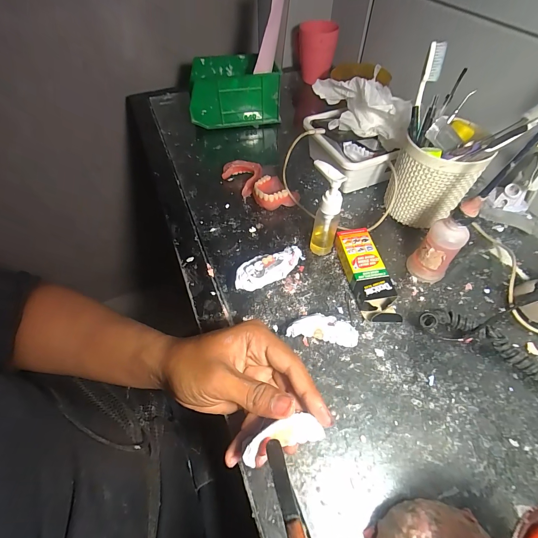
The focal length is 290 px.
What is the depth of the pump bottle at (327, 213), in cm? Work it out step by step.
Edges: (328, 163), (323, 256)
Actual size ≈ 10.8 cm
Apparent size = √((328 - 323)² + (256 - 163)²) = 93 px
Depth = focal length · actual size / apparent size = 290 · 10.8 / 93 = 33.7 cm
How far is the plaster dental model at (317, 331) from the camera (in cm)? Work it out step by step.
Edges: (288, 326), (358, 338)
Actual size ≈ 7.4 cm
Apparent size = √((358 - 288)² + (338 - 326)²) = 71 px
Depth = focal length · actual size / apparent size = 290 · 7.4 / 71 = 30.2 cm
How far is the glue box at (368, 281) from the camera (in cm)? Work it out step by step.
Edges: (348, 229), (387, 322)
Actual size ≈ 11.9 cm
Apparent size = √((387 - 348)² + (322 - 229)²) = 101 px
Depth = focal length · actual size / apparent size = 290 · 11.9 / 101 = 34.2 cm
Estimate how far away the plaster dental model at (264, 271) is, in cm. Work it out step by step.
Edges: (234, 283), (302, 254)
Actual size ≈ 8.6 cm
Apparent size = √((302 - 234)² + (283 - 254)²) = 74 px
Depth = focal length · actual size / apparent size = 290 · 8.6 / 74 = 33.7 cm
